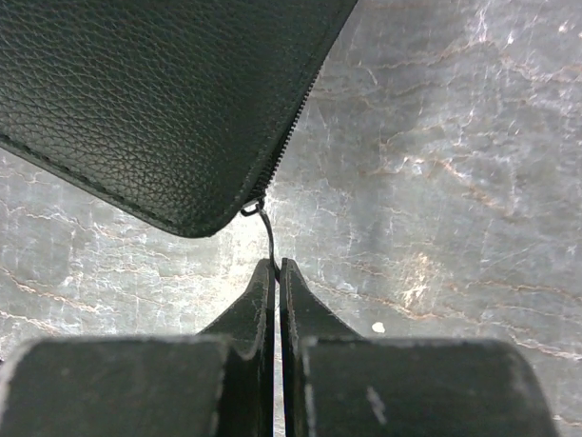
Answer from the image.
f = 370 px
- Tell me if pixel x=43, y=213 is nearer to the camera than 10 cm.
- nope
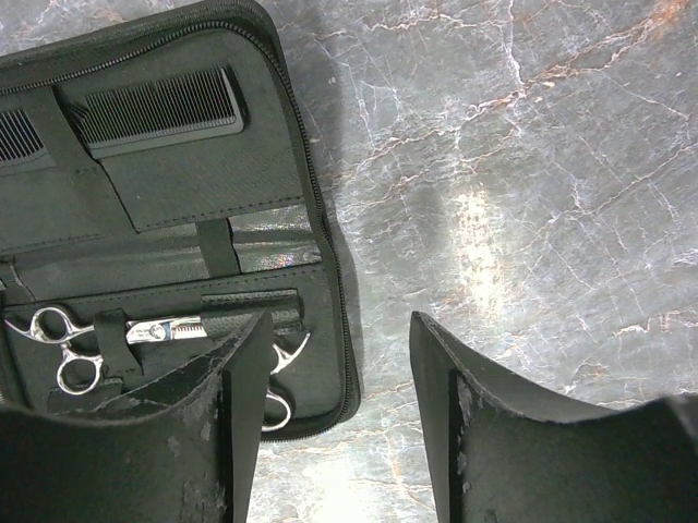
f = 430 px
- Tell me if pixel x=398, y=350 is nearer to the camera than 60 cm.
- yep
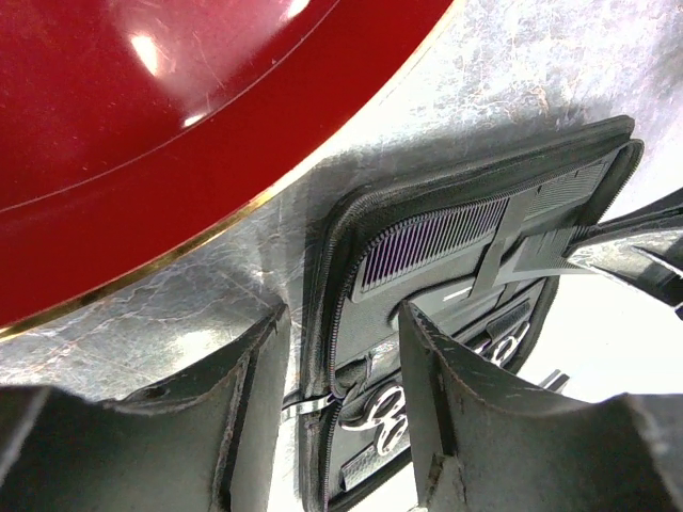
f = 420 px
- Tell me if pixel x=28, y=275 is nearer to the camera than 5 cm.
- nope
